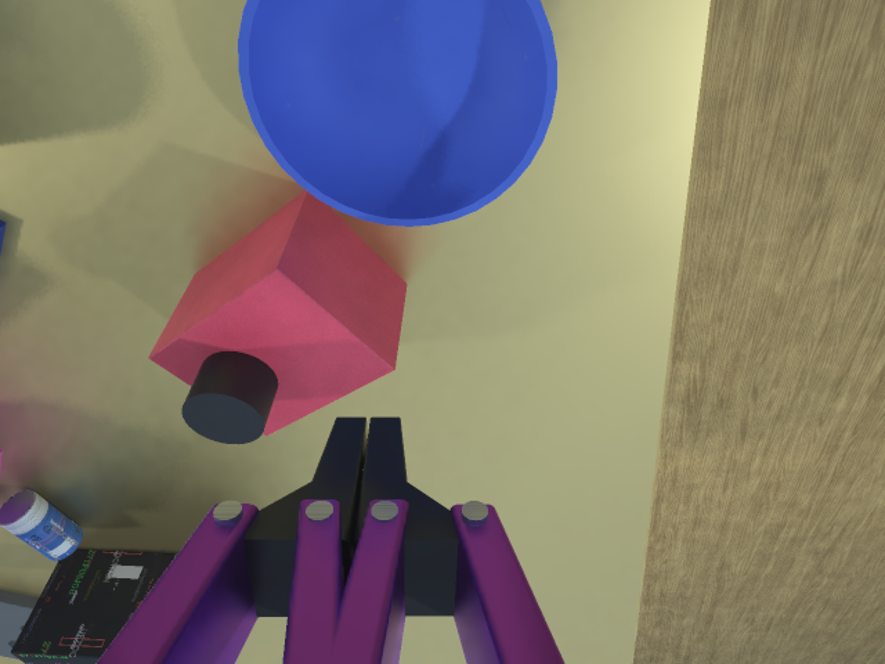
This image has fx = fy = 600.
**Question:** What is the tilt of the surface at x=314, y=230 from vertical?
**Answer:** 0 degrees.

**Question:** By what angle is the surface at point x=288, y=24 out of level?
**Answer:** 48 degrees.

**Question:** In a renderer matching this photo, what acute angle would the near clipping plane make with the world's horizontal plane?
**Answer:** 44 degrees.

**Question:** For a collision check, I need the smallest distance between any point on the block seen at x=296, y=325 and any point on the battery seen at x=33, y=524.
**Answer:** 236 mm.

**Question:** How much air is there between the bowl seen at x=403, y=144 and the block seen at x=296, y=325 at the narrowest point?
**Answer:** 15 mm.

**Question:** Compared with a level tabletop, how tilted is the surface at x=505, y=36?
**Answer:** 40 degrees.

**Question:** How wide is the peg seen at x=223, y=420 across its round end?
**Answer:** 30 mm.

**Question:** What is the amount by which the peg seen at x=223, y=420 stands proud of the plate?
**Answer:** 21 mm.

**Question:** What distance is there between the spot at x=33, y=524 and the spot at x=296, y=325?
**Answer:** 307 mm.

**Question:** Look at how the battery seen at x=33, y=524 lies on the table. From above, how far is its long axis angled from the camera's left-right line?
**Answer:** 76 degrees.

